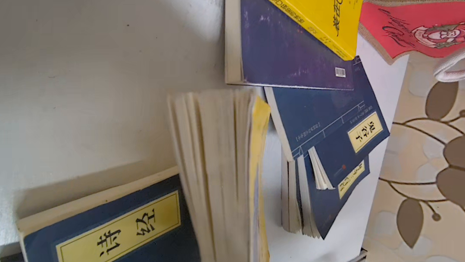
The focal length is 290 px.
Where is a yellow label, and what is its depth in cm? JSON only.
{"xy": [101, 245], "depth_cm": 19.4}
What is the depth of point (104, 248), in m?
0.20
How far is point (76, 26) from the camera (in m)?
0.18
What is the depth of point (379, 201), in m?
0.75
